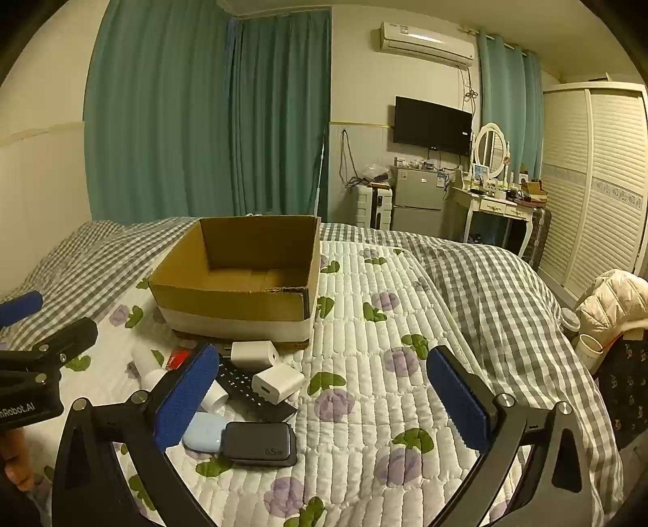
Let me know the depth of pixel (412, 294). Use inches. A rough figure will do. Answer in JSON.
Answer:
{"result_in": 15}
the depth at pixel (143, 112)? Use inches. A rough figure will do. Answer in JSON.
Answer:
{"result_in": 36}
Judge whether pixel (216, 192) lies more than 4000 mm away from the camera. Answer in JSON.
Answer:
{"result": false}
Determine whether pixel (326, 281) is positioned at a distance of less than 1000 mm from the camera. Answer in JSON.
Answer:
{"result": true}
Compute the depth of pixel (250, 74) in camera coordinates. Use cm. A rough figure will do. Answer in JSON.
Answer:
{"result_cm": 176}
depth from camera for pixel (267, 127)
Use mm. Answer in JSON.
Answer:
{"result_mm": 2015}
